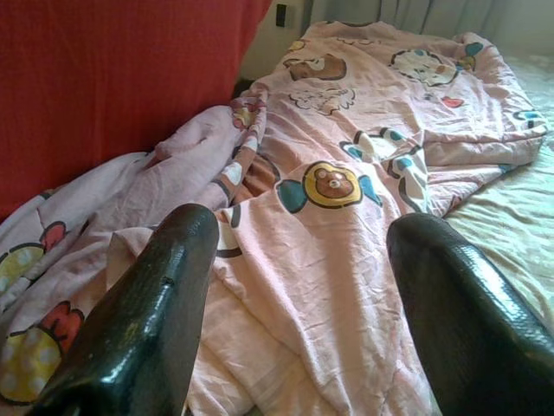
Point (544, 177) sits sixty-one centimetres from the camera.
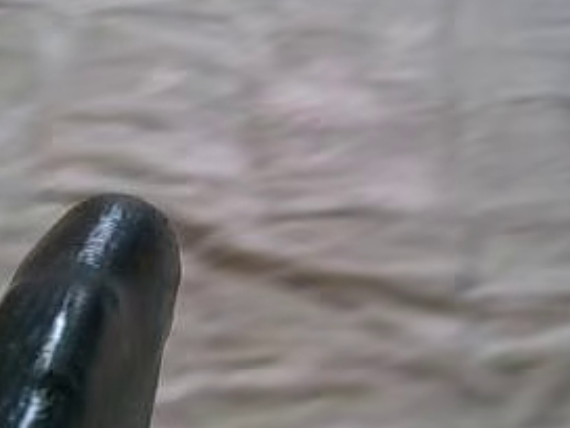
Point (418, 397) sits thirty-six centimetres from the camera.
